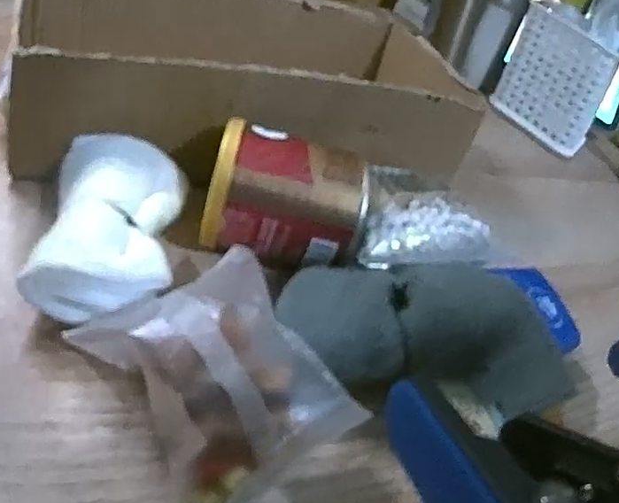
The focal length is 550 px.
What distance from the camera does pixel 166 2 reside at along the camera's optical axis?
29.6 cm

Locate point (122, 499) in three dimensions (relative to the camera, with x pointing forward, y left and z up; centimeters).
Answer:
(14.7, 5.3, -7.7)

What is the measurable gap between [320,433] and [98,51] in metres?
0.261

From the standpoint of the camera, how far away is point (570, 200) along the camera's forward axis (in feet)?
1.366

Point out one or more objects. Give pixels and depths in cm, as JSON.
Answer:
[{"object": "snack bag", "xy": [235, 399], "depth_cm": 15.0}]

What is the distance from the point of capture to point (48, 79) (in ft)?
0.618

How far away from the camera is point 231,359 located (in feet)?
0.506

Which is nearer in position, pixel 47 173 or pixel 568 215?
pixel 47 173

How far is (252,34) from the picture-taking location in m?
0.333

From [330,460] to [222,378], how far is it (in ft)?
0.198

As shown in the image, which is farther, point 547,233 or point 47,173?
point 547,233

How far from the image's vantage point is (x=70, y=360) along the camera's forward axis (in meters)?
0.172

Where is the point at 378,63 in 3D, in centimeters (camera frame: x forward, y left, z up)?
(38.8, -5.7, 13.8)

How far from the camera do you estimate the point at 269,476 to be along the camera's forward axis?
14.9 centimetres

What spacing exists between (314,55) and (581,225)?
24.4cm

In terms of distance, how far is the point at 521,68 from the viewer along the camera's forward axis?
46.2 centimetres

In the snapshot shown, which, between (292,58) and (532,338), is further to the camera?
(292,58)

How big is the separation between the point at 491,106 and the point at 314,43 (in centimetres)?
22.8
